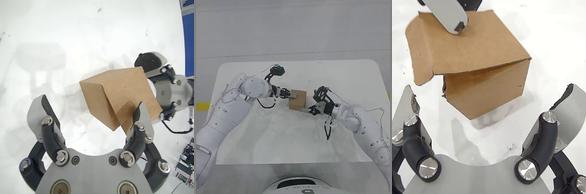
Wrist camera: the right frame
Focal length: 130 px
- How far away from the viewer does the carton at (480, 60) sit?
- Approximately 10.3 centimetres
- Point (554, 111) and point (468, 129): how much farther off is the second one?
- Approximately 9.4 centimetres
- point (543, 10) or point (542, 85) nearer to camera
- Point (542, 85)
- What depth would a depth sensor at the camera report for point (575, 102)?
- Approximately 8.3 centimetres
